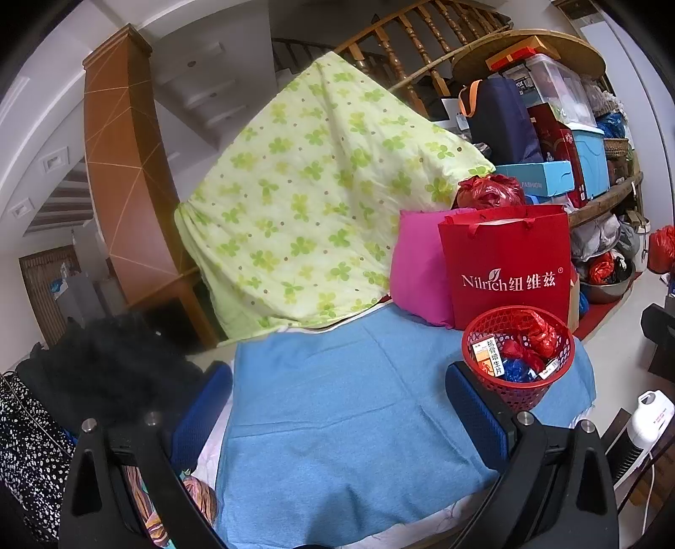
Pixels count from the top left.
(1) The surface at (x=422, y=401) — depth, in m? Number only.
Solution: 0.522
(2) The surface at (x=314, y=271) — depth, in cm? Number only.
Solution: 126.2
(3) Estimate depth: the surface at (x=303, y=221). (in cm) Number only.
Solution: 125.2
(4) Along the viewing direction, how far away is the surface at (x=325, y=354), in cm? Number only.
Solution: 87.7
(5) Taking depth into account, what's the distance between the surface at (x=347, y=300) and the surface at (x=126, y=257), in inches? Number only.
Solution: 44.9
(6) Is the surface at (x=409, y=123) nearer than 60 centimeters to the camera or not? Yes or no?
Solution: no
